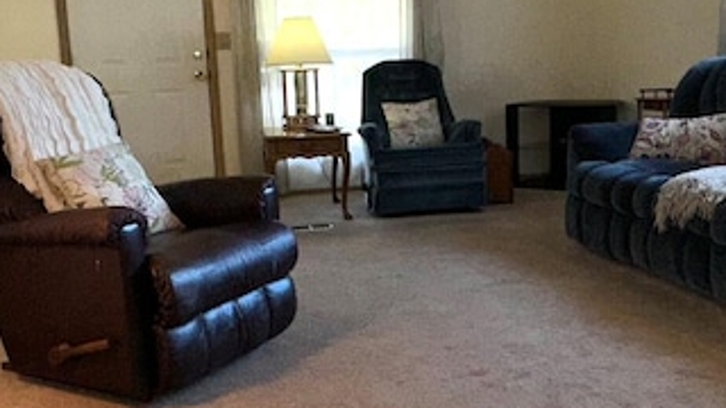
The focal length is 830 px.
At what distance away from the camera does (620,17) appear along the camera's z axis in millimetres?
5883

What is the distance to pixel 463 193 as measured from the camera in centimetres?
506

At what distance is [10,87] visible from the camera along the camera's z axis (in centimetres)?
280

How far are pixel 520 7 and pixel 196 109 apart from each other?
249 cm

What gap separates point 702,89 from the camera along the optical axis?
4.02 m

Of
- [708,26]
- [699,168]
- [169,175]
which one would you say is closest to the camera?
[699,168]

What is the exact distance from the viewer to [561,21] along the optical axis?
624 cm

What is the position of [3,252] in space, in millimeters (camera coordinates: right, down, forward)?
(-1058, 143, 2492)

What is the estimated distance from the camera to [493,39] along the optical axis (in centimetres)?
615

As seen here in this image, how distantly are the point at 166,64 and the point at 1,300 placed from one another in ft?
11.1

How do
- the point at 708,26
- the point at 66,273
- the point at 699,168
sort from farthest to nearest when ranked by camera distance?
the point at 708,26 > the point at 699,168 > the point at 66,273

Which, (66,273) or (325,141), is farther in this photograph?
(325,141)

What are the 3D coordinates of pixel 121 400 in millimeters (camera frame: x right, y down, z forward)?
(-715, 582, 2501)

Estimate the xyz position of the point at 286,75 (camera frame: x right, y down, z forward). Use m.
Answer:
(-0.52, -0.88, 5.74)

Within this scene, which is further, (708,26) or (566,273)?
(708,26)

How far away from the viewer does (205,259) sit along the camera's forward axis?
8.15 feet

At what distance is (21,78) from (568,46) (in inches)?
174

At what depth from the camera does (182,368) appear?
2439 millimetres

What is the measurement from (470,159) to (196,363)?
2.89 meters

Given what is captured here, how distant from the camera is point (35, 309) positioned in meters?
2.51

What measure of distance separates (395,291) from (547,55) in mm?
3384

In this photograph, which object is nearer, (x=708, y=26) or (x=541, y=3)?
(x=708, y=26)

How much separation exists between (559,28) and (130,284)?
471cm
